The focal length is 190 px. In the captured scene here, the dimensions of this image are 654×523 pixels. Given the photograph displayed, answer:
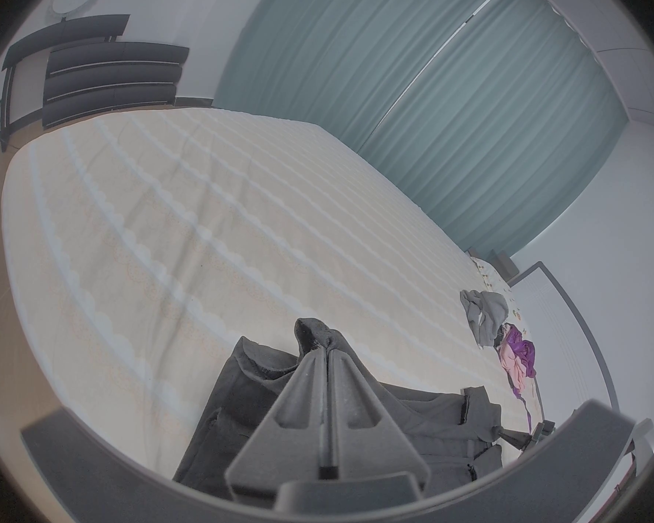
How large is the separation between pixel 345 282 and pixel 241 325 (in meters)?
0.18

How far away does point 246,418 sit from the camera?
4.85 inches

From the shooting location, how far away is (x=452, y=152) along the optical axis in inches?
45.57

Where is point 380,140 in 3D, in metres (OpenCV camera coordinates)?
(0.406, -0.925, 1.284)

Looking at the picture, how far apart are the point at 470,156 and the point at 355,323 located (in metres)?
1.61

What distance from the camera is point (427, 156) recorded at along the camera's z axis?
1.24 m

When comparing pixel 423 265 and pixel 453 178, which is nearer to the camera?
pixel 423 265

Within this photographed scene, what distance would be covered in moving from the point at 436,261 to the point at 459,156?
1.10 meters

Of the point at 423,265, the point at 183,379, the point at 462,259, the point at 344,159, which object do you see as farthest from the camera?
the point at 462,259

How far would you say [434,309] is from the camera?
0.43 metres

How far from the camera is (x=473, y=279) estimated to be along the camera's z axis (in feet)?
2.94

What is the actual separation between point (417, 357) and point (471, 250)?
166.3 cm

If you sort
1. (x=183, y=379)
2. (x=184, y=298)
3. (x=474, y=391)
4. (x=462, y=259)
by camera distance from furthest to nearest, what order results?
(x=462, y=259), (x=474, y=391), (x=184, y=298), (x=183, y=379)

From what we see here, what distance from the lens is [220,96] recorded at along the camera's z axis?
1419 millimetres

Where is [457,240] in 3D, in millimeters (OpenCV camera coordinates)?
(1167, -188, 1510)

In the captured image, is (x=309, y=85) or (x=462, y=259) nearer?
(x=462, y=259)

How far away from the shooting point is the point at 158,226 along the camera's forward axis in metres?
0.18

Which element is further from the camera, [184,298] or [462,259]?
[462,259]

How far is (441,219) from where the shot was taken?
1.46 m

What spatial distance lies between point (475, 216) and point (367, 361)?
171.1 centimetres

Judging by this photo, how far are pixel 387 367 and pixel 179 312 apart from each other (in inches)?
10.53

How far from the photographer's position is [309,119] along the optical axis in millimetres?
1348

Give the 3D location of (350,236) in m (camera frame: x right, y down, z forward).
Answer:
(0.050, -0.054, 0.409)
